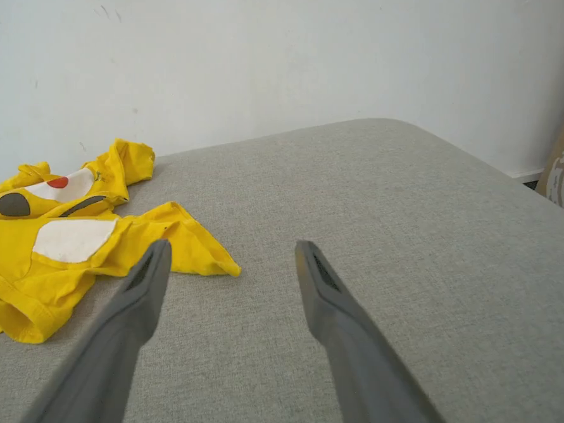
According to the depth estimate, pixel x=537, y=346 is 19.7 cm from the camera.
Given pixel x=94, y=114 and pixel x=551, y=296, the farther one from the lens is pixel x=94, y=114.
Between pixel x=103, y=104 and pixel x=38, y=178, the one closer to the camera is pixel x=38, y=178.
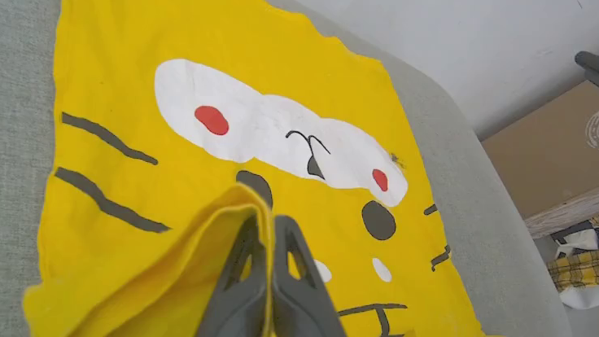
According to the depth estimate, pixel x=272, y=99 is 29.3 cm from the camera.
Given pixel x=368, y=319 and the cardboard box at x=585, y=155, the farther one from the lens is the cardboard box at x=585, y=155.
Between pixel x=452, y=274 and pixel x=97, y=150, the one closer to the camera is pixel x=97, y=150.
